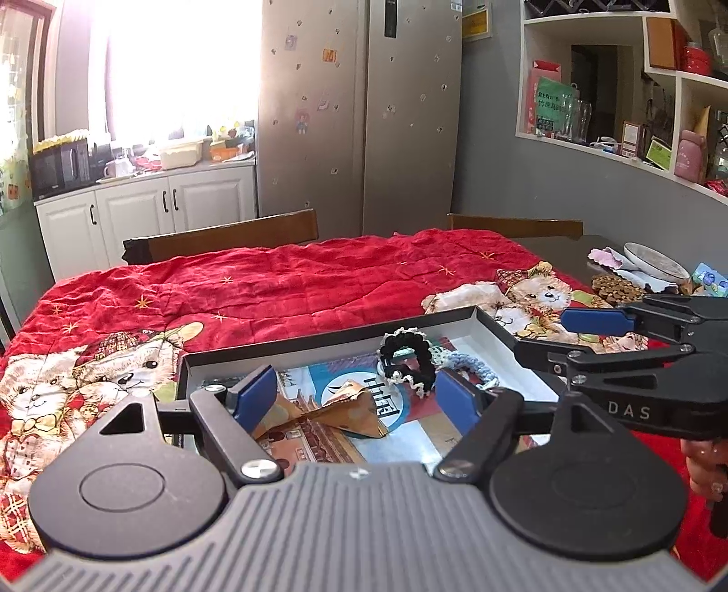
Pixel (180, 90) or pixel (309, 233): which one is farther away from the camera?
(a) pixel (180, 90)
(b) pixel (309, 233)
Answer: (a)
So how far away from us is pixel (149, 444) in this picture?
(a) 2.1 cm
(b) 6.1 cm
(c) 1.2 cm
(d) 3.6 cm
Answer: (b)
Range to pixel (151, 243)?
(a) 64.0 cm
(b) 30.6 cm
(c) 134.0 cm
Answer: (a)
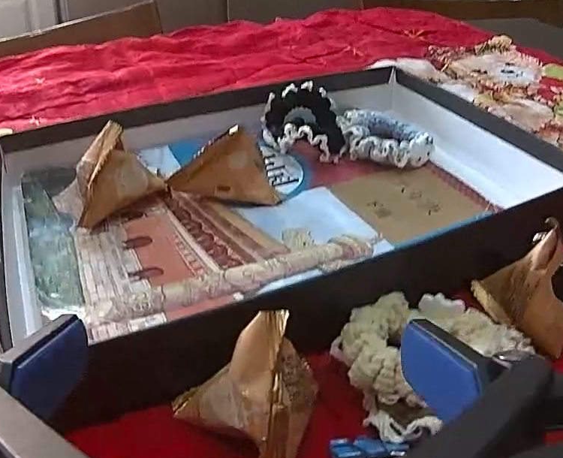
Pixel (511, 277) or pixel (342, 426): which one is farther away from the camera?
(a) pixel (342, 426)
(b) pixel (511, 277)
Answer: (b)
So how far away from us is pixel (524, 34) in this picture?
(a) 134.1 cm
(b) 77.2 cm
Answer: (b)
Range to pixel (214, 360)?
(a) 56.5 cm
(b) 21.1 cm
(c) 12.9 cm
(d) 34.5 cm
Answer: (b)
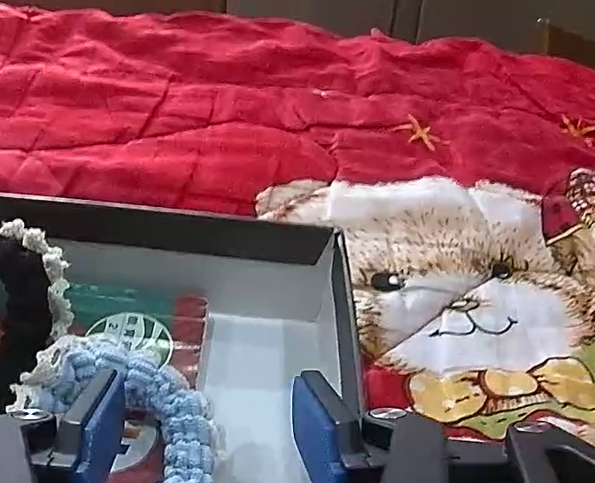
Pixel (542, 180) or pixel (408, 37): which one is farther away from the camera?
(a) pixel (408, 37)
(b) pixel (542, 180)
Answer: (a)
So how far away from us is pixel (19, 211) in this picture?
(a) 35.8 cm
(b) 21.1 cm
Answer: (b)
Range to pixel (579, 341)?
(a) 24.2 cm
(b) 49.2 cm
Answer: (a)
